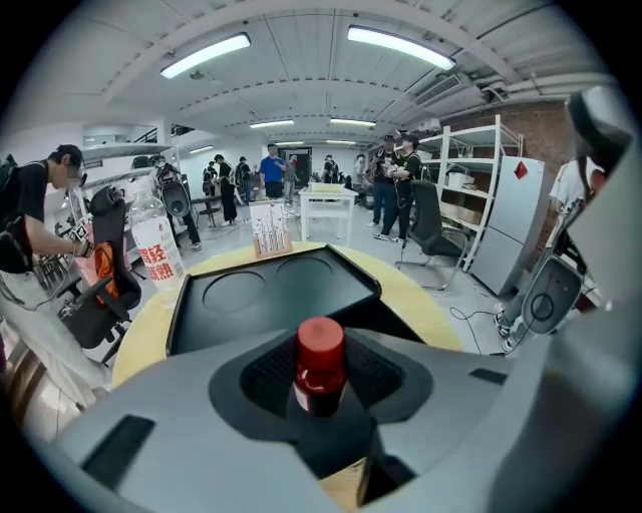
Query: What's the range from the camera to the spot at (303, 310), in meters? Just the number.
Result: 0.161
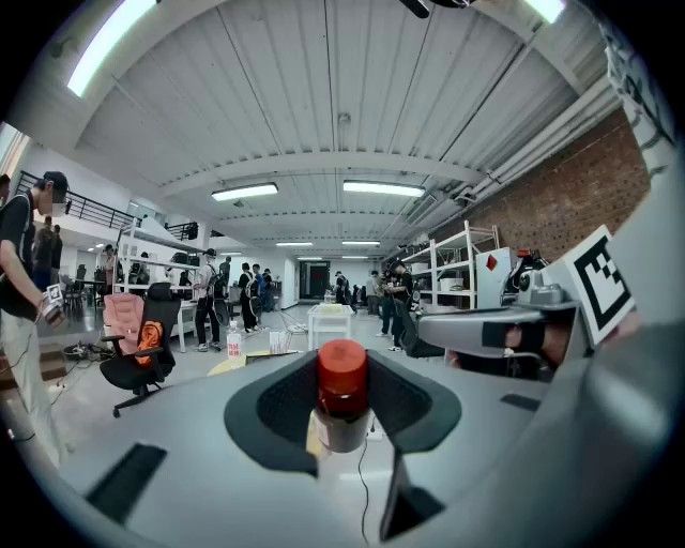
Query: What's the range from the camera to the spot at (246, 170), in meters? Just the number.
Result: 1.903
